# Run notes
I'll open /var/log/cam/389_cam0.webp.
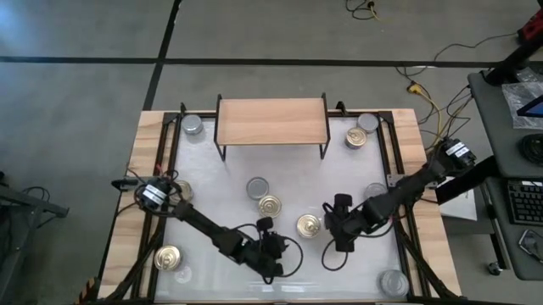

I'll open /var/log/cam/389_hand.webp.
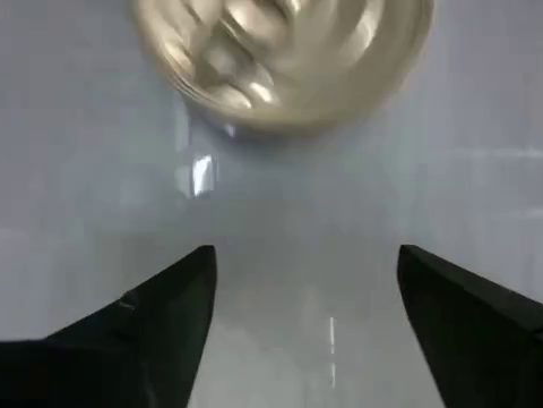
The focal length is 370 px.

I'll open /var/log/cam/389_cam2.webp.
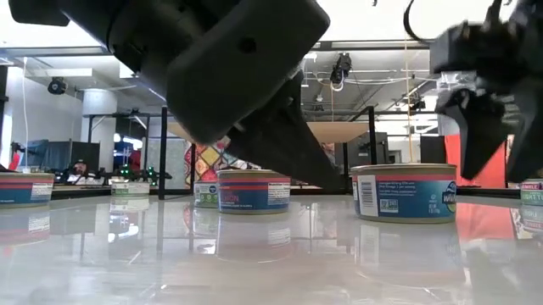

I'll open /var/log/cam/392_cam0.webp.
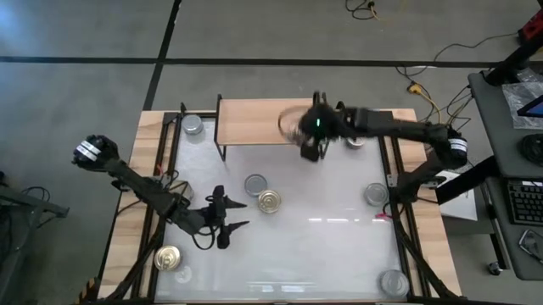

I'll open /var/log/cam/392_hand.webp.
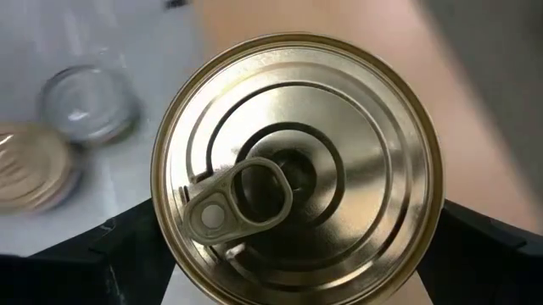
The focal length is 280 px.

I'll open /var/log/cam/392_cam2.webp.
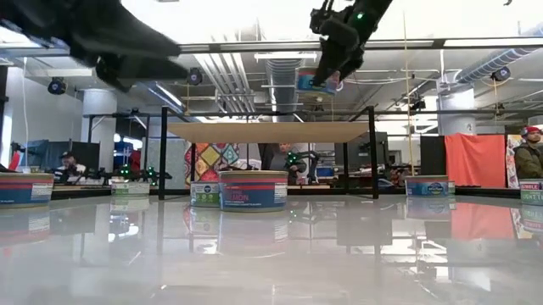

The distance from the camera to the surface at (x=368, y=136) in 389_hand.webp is fifteen centimetres.
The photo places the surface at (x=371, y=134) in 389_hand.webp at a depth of fifteen centimetres.
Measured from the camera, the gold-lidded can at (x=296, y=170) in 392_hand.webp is nine centimetres away.
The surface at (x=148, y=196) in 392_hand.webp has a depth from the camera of thirty centimetres.
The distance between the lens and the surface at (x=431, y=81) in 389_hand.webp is fifteen centimetres.
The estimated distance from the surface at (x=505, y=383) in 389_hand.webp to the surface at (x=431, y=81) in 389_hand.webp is twelve centimetres.
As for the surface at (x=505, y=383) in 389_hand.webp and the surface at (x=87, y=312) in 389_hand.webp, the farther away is the surface at (x=87, y=312) in 389_hand.webp.
